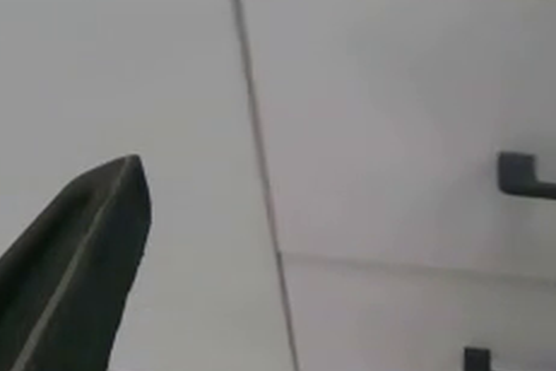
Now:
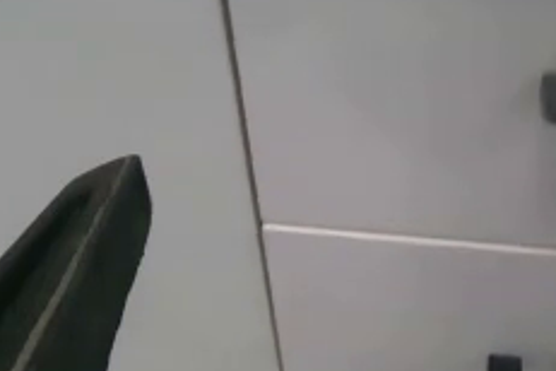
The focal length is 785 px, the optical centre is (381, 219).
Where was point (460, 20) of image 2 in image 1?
out of view
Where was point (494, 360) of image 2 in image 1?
[504, 158]
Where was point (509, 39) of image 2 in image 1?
out of view
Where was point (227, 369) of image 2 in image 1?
[209, 186]
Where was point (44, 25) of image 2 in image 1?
out of view
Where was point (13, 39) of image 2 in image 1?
out of view
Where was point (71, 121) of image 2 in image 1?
out of view
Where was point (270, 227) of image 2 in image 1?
out of view
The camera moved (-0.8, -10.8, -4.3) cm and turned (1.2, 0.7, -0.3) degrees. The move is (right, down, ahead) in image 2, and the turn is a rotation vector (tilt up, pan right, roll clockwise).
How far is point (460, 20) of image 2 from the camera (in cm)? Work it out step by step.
Match in image 1: out of view, so can't triangulate
Estimated depth ≈ 28.6 cm
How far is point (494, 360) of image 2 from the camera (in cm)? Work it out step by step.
Match in image 1: (504, 158)
Lens distortion: small
Corrected for the turn = (504, 158) rotated by (-1.2, -0.7, 0.3) degrees = (494, 175)
Disparity in y = 175 - 360 = -185 px
Pixels from centre = 175 - 219 = -44 px
Depth = (focal length * move down - pixels from centre * move ahead) / disparity = (785 * (-10.8) - (-44) * (-4.3)) / (-185) = (-8478 - 189.2) / (-185) = -8667.2 / (-185) = 46.8 cm
